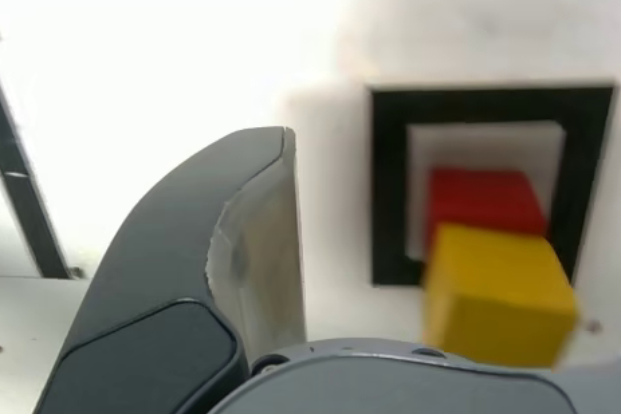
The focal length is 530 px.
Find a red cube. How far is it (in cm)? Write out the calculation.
Location: (495, 200)
Opposite edges: (428, 211), (541, 211)
Apparent span = 541 − 428 = 113 px
Physical span ≈ 4.3 cm
Depth = focal length × physical span / apparent span = 530 × 4.3 / 113 = 20.2 cm
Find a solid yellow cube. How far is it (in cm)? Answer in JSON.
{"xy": [500, 304], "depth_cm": 16.4}
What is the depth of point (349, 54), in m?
0.213
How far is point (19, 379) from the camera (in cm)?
35.5
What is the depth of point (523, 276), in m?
0.174
